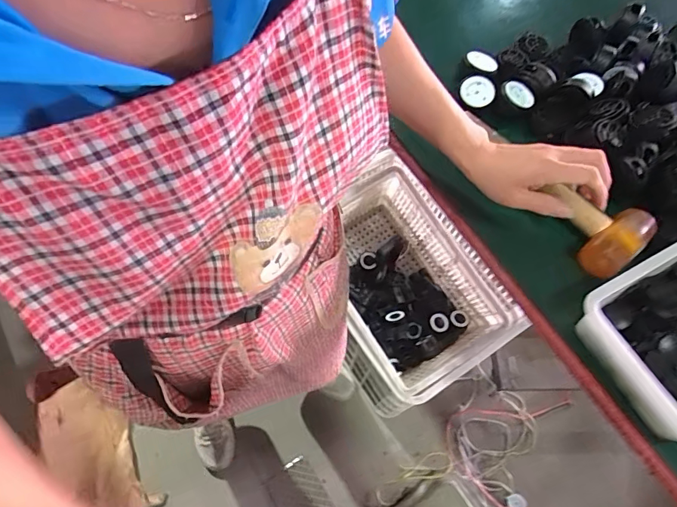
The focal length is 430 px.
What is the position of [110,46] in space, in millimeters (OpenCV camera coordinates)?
(-92, -83, 174)

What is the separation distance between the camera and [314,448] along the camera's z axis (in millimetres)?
1220

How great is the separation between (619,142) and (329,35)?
468mm

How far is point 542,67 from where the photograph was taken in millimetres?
598

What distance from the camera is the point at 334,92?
251 mm

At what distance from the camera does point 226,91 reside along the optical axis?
0.632 ft

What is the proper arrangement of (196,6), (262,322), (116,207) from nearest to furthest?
(196,6)
(116,207)
(262,322)

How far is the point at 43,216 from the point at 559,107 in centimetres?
61.0

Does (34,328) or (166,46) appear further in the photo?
(34,328)

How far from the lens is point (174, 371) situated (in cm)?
42.6

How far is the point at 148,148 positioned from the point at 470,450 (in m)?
1.311

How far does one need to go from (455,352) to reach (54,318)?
0.912 m

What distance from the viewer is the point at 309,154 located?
26.4 cm

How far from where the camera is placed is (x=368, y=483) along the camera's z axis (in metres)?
1.193

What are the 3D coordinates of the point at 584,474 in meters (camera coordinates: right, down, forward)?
(0.728, 0.654, 1.283)

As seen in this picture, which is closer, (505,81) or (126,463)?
(505,81)

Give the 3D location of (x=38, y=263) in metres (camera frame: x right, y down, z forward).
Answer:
(-0.146, 0.005, 0.212)

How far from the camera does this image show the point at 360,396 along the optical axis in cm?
131.3

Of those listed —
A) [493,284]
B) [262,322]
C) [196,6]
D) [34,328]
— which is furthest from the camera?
[493,284]

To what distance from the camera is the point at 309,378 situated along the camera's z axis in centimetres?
69.5

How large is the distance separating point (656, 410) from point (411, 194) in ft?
2.190

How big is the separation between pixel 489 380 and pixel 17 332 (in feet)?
4.197

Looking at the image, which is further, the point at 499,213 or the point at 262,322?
the point at 499,213
